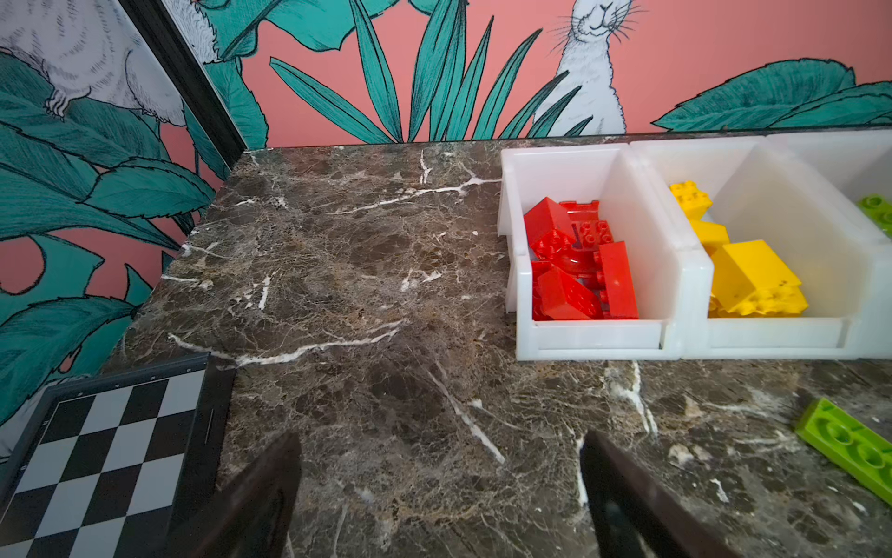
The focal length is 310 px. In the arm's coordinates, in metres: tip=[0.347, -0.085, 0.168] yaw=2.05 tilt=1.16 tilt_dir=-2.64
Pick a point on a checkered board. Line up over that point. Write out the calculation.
Checkered board: at (122, 431)
Where the gripper would land: (446, 504)
Offset right in the image ≈ -0.228 m
Offset up in the image ≈ 0.041 m
Image right, in the arm's axes = (cos(yaw), sin(yaw)) = (cos(2.05), sin(2.05)) = (-0.461, 0.887)
Image up, in the arm's axes = (-sin(yaw), cos(yaw)) = (-0.887, -0.461)
Move = offset right × image right + offset up × image up = -0.228 × (-0.461, 0.887) + 0.041 × (-0.887, -0.461) = (0.069, -0.221) m
Goal = tip + move = (0.347, -0.085) + (0.069, -0.221) = (0.416, -0.306) m
Length of the move = √(0.069² + (-0.221)²) = 0.232 m
Lined up before moving (within 0.02 m)? 0.232 ≥ 0.02, so no
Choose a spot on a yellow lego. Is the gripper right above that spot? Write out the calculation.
Yellow lego: at (695, 202)
Where the gripper would land: (446, 504)
Offset right in the image ≈ 0.248 m
Offset up in the image ≈ 0.214 m
Image right, in the arm's axes = (cos(yaw), sin(yaw)) = (cos(2.05), sin(2.05)) = (-0.461, 0.887)
Image up, in the arm's axes = (-sin(yaw), cos(yaw)) = (-0.887, -0.461)
Move = offset right × image right + offset up × image up = 0.248 × (-0.461, 0.887) + 0.214 × (-0.887, -0.461) = (-0.304, 0.121) m
Goal = tip + move = (0.347, -0.085) + (-0.304, 0.121) = (0.043, 0.036) m
Length of the move = √((-0.304)² + 0.121²) = 0.327 m
Lined up (within 0.02 m)? 0.327 ≥ 0.02, so no
